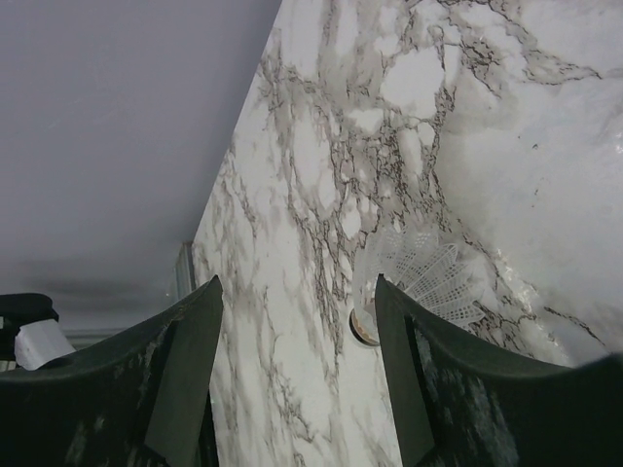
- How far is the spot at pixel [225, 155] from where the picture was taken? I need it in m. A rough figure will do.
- Roughly 0.55m
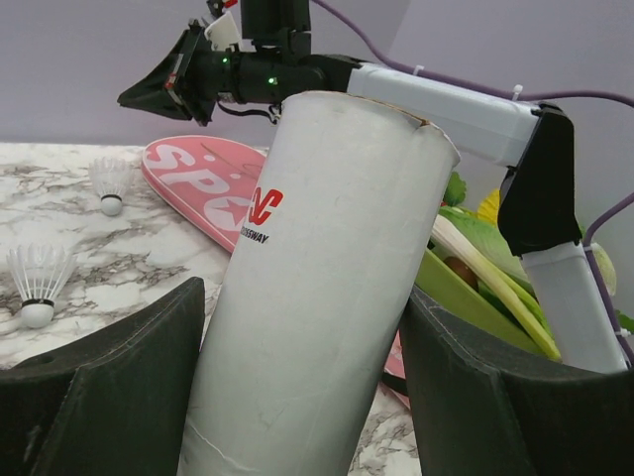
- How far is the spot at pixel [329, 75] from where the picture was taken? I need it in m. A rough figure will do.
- Roughly 0.38m
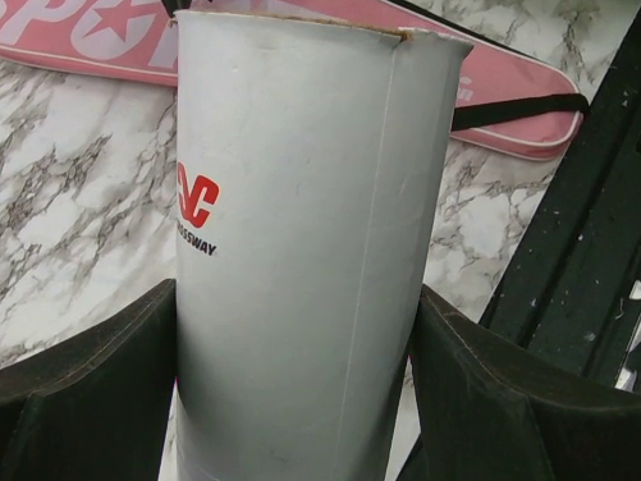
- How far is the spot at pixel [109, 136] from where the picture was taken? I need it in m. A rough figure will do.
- Roughly 0.48m
